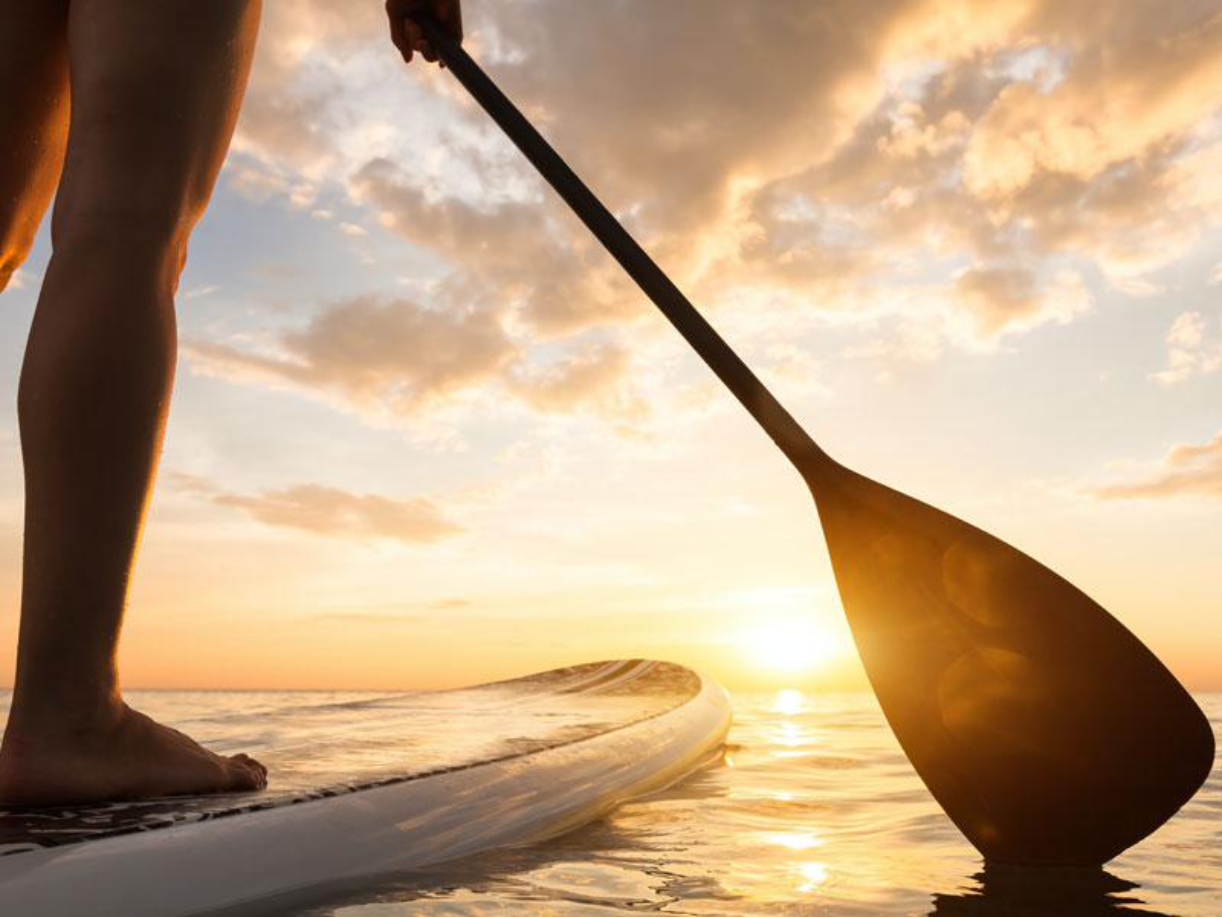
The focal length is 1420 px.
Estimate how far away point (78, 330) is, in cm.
92.6
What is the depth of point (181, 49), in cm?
99.5
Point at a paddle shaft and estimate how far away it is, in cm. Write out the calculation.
Position in the image: (625, 249)
Endpoints: (414, 16), (817, 460)
Size in pixels = √((817 − 414)² + (460 − 16)²) = 600 px
Physical size ≈ 55.0 cm
Distance from the camera = focal length × physical size ÷ size in pixels = 1420 × 55.0 ÷ 600 = 130.2 cm
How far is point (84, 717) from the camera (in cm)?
92.1
